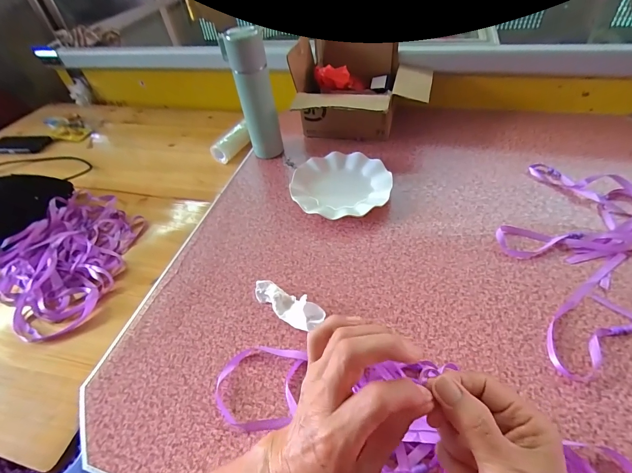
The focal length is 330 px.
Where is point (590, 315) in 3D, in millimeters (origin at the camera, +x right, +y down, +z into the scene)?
(344, 100, 407)

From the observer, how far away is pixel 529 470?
19.2 cm

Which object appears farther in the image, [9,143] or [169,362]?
[9,143]

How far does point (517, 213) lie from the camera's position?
53.3 cm

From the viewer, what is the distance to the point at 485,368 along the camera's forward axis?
0.38 m

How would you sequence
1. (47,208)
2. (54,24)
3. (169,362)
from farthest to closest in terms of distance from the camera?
(54,24) → (47,208) → (169,362)

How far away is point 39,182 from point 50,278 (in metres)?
0.21

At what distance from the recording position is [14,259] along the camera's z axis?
54.7 centimetres

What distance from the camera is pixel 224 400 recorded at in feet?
1.25

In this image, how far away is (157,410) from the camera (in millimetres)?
380

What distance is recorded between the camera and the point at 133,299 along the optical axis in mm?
521

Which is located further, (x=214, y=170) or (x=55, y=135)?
(x=55, y=135)

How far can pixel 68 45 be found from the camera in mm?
883

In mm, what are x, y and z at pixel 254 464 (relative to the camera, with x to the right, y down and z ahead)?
(-49, 181, 258)

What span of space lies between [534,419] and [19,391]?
22.71 inches

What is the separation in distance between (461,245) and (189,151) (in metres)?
0.64

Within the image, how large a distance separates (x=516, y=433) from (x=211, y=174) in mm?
697

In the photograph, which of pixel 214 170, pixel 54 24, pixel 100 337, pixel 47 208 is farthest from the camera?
pixel 54 24

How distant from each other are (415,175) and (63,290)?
64.1cm

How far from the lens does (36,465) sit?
37.7 cm

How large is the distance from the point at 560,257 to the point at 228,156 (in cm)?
64.6

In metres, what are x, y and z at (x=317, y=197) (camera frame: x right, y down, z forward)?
(0.003, -0.071, 0.588)

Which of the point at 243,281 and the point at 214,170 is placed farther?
the point at 214,170
